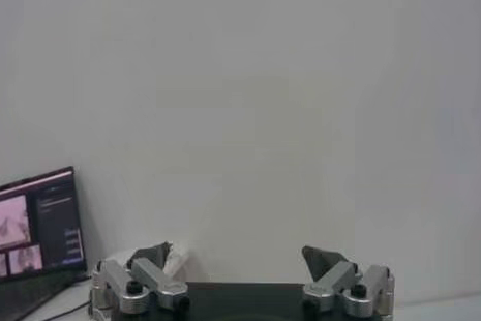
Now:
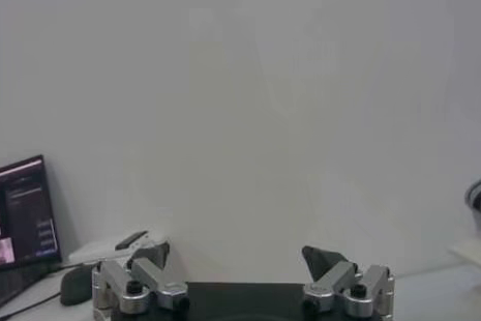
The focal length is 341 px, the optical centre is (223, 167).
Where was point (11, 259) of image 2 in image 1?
[39, 266]
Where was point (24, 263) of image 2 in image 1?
[51, 270]
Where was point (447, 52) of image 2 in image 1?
[478, 75]
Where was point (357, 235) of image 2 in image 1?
[382, 257]
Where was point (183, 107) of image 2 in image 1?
[210, 123]
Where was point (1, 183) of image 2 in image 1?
[33, 192]
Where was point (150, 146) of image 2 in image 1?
[176, 161]
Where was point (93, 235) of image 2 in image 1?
[118, 246]
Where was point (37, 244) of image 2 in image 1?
[64, 253]
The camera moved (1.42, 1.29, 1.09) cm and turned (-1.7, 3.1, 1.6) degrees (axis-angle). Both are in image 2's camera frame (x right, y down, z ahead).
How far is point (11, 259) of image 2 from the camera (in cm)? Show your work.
Same point in image 1: (39, 266)
Lens distortion: small
Without the rotation = (39, 266) rotated by (1.7, -3.1, -1.6) degrees = (19, 263)
Disparity in x = 19 - 11 = 8 px, too small to triangulate
Depth by eye ~ 80.4 cm
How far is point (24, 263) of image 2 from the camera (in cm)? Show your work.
Same point in image 1: (51, 270)
Lens distortion: small
Without the rotation = (51, 270) rotated by (1.7, -3.1, -1.6) degrees = (32, 267)
Disparity in x = 32 - 24 = 8 px, too small to triangulate
Depth by eye ~ 79.6 cm
